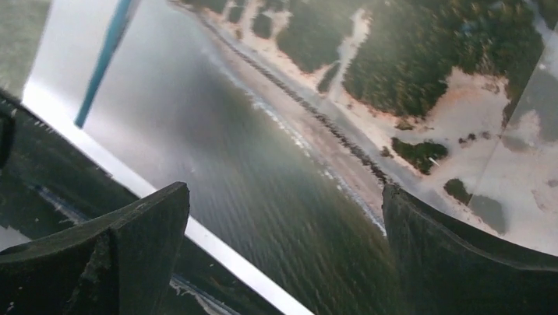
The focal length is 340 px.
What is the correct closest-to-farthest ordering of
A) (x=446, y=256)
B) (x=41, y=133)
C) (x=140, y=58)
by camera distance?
(x=446, y=256) < (x=140, y=58) < (x=41, y=133)

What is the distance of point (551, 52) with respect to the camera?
0.174 metres

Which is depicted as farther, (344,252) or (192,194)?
(192,194)

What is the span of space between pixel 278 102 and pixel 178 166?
0.098 m

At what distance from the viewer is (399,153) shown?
214 mm

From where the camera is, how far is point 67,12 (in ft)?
0.868

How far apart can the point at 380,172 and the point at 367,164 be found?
0.010 meters

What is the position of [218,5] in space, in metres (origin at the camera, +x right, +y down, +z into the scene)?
(-0.040, -0.103, 0.226)

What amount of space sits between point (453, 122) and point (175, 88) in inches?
7.58

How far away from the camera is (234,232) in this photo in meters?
0.269

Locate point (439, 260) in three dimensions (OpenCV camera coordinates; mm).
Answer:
(42, 27, 87)

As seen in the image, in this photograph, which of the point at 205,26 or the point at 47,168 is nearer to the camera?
the point at 205,26

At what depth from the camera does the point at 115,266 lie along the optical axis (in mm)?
92

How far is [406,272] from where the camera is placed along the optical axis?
0.113 meters

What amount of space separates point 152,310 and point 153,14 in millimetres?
204

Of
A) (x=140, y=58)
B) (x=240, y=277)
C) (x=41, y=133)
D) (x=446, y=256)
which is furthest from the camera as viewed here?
(x=41, y=133)

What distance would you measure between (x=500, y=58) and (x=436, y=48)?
35 mm

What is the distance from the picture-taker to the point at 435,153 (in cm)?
20.7

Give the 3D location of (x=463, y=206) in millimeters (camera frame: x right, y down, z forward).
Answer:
(118, 31, 210)

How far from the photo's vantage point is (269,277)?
10.65 inches

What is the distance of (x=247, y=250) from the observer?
270 millimetres

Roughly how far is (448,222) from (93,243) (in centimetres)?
9.4

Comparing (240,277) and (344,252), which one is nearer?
(344,252)
